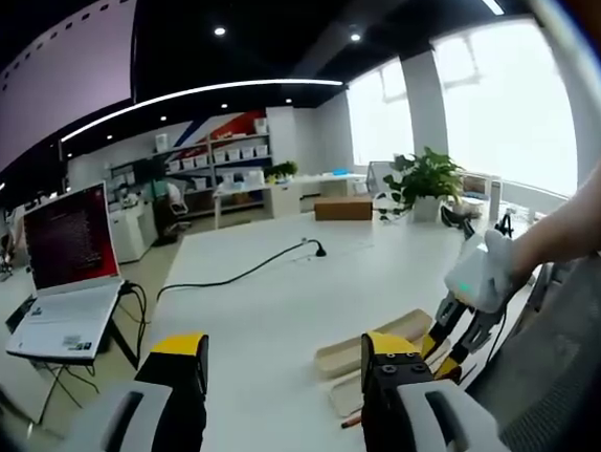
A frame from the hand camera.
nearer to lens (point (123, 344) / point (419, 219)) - point (123, 344)
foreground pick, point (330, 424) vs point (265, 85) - point (330, 424)
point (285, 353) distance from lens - 35.0 cm
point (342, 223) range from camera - 107.9 cm
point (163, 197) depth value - 365.3 cm
